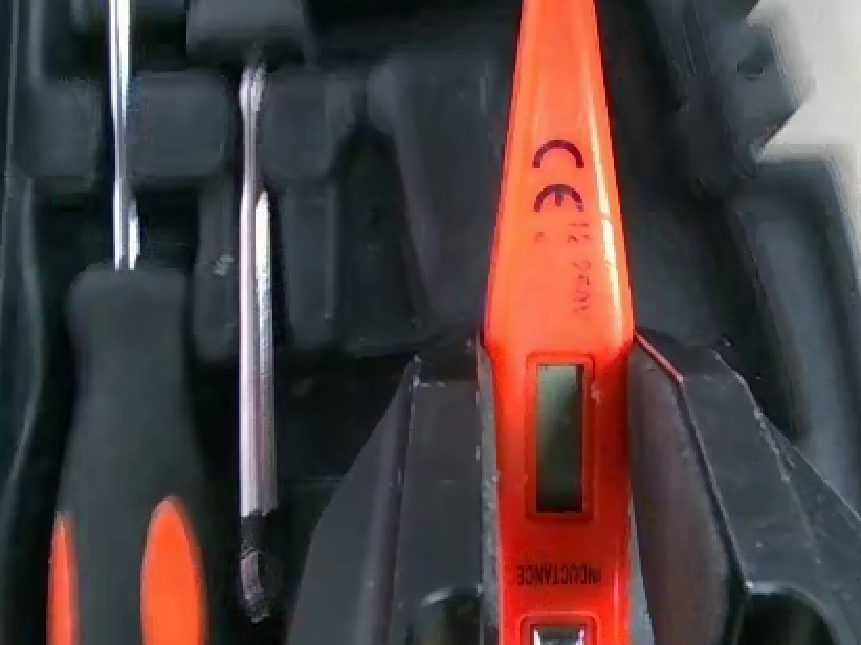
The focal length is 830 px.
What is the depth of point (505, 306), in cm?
9.3
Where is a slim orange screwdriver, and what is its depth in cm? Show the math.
Pixel: (560, 300)
Endpoints: (489, 301), (629, 301)
Size in the image = 629 - 489 = 140 px
Actual size: about 1.6 cm
Distance = focal length * actual size / size in the image = 830 * 1.6 / 140 = 9.5 cm
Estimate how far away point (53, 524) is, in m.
0.122
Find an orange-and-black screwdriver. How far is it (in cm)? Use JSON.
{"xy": [137, 616], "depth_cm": 11.5}
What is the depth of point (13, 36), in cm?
14.2
